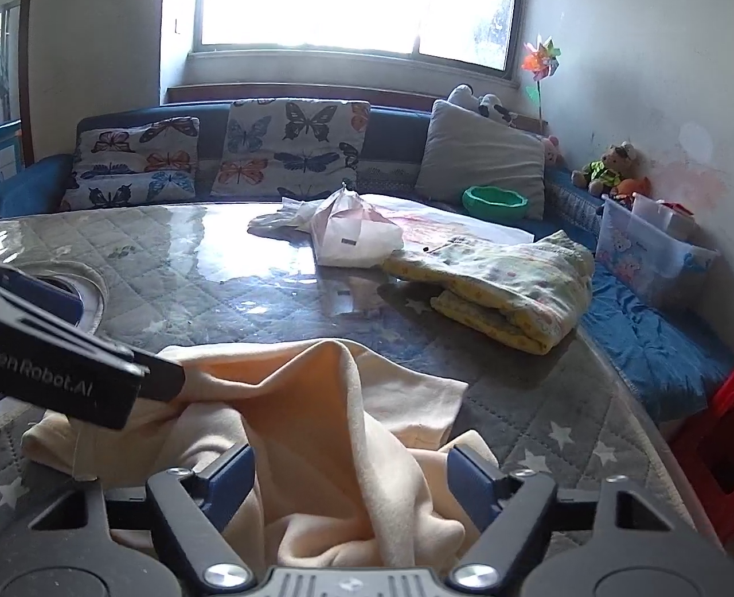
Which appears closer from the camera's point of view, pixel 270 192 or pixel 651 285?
pixel 651 285

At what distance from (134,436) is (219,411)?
0.044 metres

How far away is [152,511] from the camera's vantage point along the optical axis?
6.9 centimetres

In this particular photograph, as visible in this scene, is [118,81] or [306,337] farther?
[118,81]

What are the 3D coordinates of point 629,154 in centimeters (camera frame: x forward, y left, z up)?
(152.1, -113.4, 65.4)

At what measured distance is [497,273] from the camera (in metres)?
0.412

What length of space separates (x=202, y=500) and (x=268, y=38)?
285.7cm

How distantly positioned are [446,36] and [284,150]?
62.88 inches

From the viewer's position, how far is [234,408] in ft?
0.637

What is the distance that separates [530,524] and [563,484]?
0.202 metres

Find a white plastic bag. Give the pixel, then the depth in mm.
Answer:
[356,232], 427 mm

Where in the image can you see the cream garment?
(351, 444)

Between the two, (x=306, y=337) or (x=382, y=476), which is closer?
(x=382, y=476)

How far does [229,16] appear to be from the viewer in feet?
7.154

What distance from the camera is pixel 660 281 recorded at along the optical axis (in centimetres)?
113.9

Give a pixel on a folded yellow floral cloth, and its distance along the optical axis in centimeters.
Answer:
(506, 290), 34.9 centimeters

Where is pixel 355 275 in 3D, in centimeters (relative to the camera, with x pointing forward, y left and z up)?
(43.7, 1.2, 2.4)

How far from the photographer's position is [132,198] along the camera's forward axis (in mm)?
1507

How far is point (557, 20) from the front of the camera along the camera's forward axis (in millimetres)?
1943

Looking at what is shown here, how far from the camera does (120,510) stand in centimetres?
7.0
